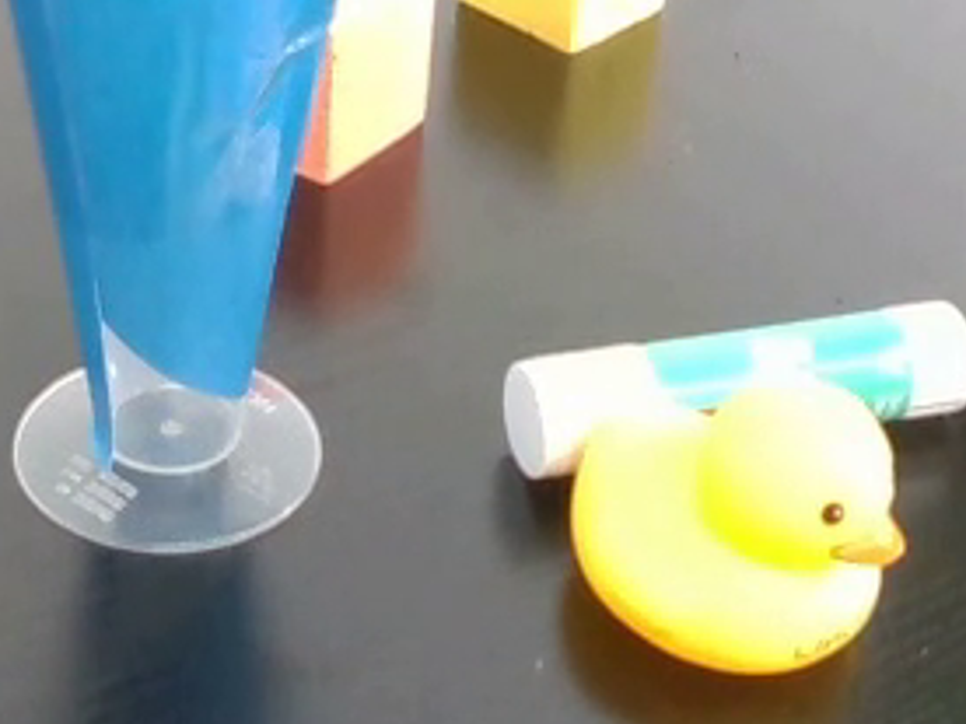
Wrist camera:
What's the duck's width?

Roughly 4.9 cm.

